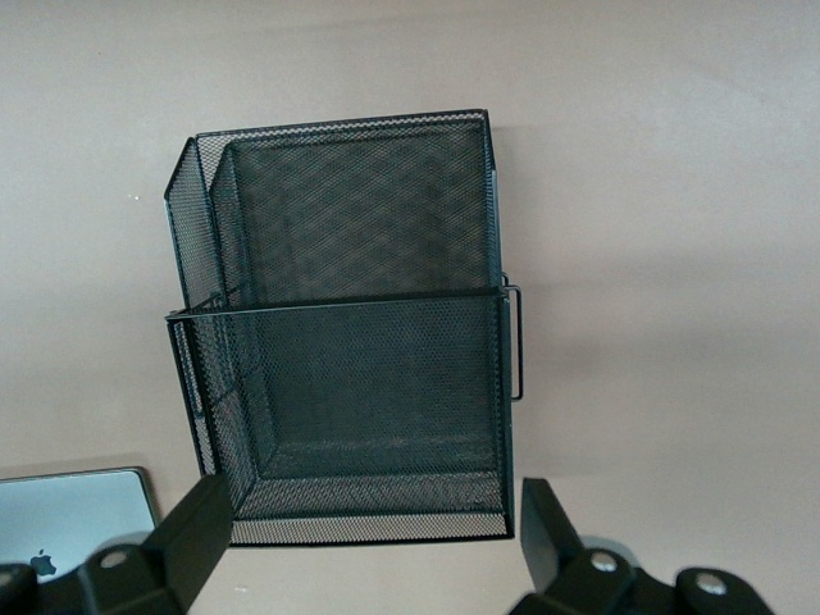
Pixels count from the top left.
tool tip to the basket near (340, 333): 35 centimeters.
